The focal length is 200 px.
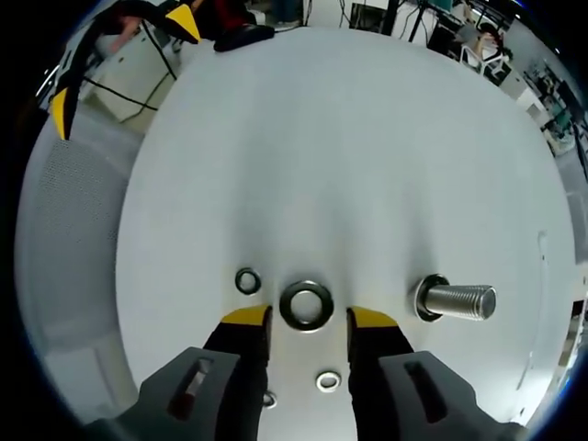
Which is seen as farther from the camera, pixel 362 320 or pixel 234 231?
pixel 234 231

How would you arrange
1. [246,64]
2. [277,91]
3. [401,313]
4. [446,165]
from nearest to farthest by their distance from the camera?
[401,313] → [446,165] → [277,91] → [246,64]

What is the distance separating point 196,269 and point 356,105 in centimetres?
21.2

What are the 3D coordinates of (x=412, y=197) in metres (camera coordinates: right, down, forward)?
(0.094, -0.022, 0.142)

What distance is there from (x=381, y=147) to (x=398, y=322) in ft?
0.478

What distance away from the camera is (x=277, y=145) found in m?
0.156

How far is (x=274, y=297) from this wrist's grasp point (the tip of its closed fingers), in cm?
2.5

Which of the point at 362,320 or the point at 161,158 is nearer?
the point at 362,320

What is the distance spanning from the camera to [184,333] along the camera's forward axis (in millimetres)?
119

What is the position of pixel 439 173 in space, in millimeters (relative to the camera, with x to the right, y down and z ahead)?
(134, -50, 147)

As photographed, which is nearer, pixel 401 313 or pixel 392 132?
pixel 401 313

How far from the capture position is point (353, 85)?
0.177 metres

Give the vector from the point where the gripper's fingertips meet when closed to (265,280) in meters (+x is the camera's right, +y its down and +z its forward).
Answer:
(-0.028, -0.023, 0.004)

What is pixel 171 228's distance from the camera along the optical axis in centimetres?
14.1

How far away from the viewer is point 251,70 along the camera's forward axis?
0.625 ft

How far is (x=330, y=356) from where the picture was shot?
0.376 ft

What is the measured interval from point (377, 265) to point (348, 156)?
8.9cm

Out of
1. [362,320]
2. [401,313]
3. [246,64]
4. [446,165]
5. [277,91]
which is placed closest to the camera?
[362,320]

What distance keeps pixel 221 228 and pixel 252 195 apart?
0.113 feet

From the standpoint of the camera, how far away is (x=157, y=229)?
0.141 m

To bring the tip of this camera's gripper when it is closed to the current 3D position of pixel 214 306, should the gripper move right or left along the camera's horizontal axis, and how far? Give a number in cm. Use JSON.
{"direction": "left", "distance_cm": 6.7}

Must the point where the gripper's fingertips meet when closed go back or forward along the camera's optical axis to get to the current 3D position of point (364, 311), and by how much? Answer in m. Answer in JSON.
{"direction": "back", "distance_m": 0.033}

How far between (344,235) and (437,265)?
0.084 metres

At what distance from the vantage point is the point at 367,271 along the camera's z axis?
129 mm

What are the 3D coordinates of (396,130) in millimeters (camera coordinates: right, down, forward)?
(95, -92, 159)

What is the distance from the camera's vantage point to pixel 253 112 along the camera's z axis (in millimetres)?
168

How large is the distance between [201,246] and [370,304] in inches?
5.21
